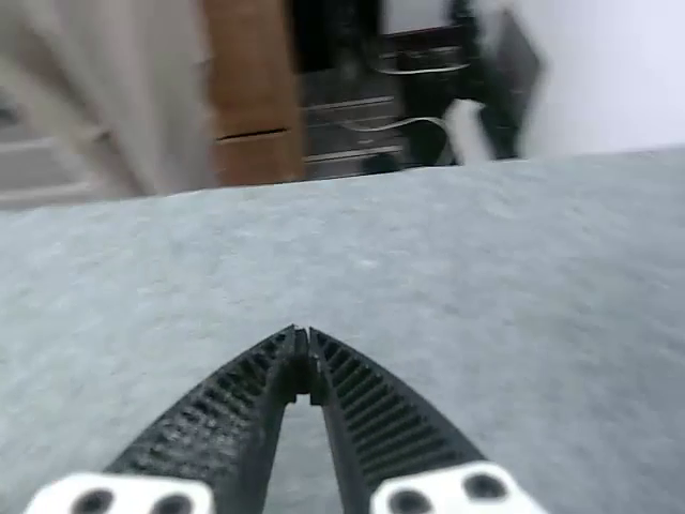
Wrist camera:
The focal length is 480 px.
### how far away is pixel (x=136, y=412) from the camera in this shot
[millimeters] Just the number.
414

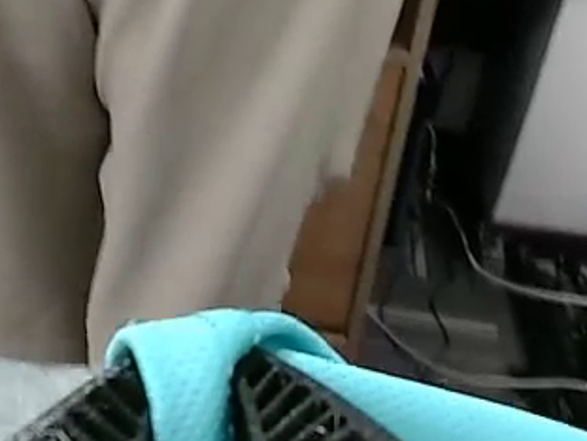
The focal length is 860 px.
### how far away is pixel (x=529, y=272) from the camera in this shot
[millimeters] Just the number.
1425

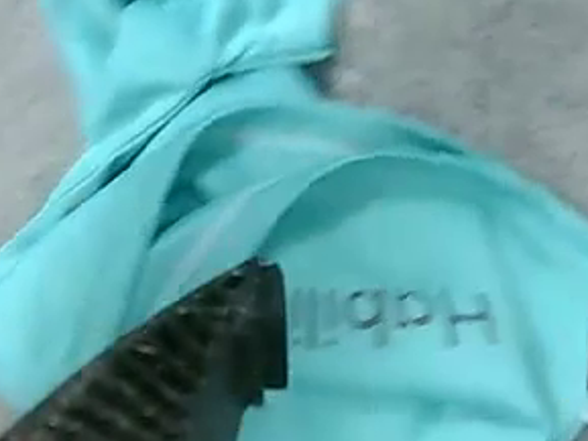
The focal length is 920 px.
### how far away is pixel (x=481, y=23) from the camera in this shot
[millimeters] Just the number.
329

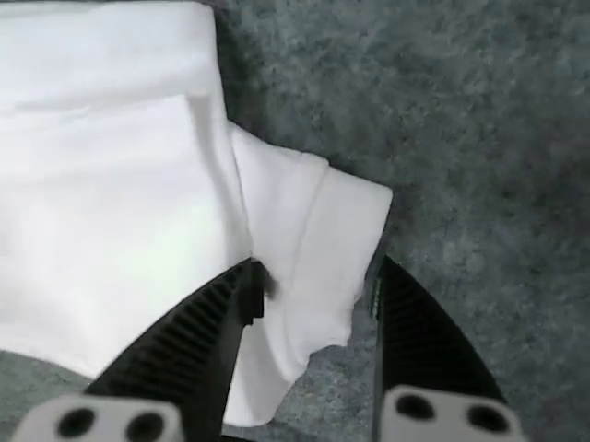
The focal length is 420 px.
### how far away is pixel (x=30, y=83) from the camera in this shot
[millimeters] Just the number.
123

